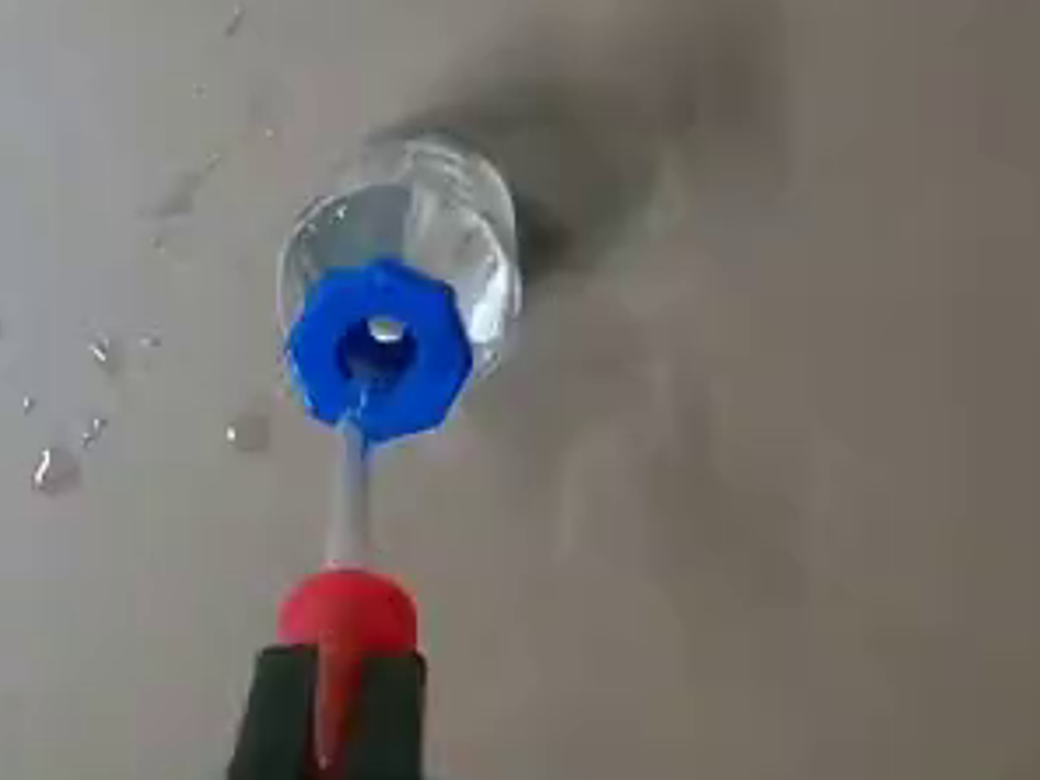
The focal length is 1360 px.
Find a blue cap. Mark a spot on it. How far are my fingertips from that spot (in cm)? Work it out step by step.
Where the fingertips would meet: pixel (347, 718), depth ≈ 15.6 cm
Blue cap: pixel (404, 379), depth ≈ 26.6 cm
Ahead = object depth - fingertip depth = 26.6 - 15.6 = 11.0 cm
Right of the fingertips ≈ 0.5 cm
Down from the fingertips ≈ -2.8 cm
Straight-line distance = √(ahead² + right² + down²) = √(11.0² + 0.5² + (-2.8)²) = 11.4 cm
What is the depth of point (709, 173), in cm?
36.1
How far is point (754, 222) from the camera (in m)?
0.364
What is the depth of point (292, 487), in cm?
38.8
